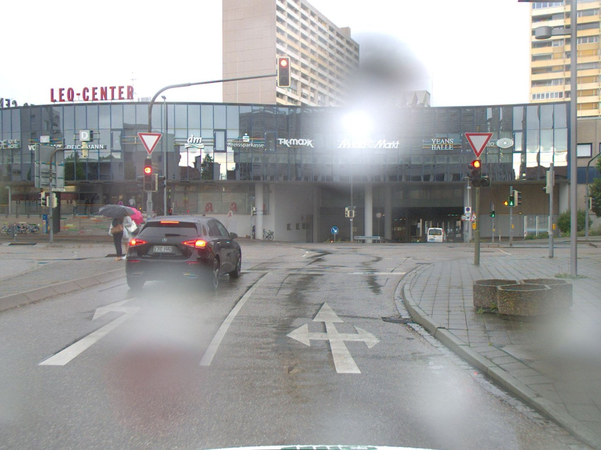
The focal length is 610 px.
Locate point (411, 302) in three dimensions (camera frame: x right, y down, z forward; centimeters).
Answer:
(196, 130, 1072)

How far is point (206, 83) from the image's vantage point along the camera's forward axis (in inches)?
820

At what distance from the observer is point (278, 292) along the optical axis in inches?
474

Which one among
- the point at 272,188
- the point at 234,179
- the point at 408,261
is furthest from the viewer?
the point at 272,188

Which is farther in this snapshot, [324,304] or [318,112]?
[318,112]

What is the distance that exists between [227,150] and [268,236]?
10.7 meters

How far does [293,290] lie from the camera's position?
40.7ft

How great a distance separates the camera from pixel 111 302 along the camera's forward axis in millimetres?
10050

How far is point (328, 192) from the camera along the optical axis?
2892 inches

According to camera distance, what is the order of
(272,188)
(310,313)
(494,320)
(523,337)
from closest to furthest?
(523,337), (494,320), (310,313), (272,188)

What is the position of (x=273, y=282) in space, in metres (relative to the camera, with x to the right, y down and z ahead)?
(-0.61, 1.25, 13.71)

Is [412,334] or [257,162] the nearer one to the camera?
[412,334]

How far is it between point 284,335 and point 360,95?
60.2 metres

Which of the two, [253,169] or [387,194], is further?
[387,194]

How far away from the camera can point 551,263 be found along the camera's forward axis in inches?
720

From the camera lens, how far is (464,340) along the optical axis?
7.63m

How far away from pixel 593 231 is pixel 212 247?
50.0 metres

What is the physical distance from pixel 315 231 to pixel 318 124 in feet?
57.4

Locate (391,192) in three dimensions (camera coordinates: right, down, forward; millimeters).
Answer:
(10582, -3612, 70212)

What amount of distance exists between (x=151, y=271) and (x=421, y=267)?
8.98 metres

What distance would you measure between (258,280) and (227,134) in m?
44.4

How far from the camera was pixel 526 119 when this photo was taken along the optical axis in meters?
57.6

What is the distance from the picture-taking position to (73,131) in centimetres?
5775
